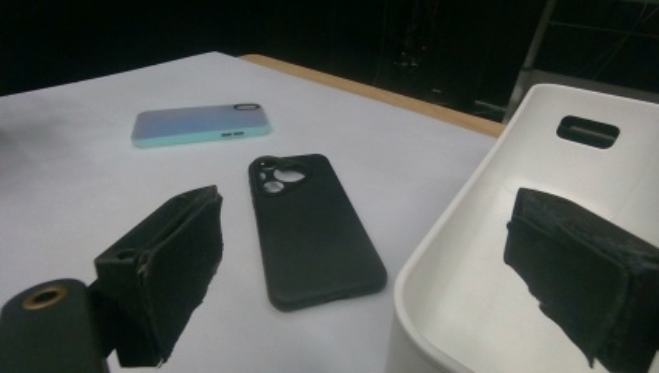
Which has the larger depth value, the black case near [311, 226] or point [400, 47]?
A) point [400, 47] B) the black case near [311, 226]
A)
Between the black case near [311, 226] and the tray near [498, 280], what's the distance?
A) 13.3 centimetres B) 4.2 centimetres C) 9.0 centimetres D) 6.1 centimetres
A)
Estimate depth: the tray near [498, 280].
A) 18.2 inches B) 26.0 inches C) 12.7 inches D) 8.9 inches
D)
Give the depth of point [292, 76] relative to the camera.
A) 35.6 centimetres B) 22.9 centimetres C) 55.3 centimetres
C)
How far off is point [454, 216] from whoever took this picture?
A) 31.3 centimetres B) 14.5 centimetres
B)
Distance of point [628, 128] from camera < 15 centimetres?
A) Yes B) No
B)
